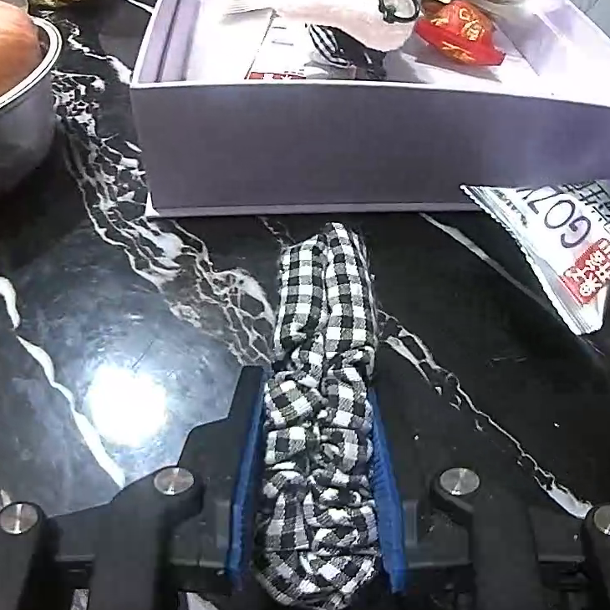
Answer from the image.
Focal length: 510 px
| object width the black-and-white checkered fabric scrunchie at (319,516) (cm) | 2.2 |
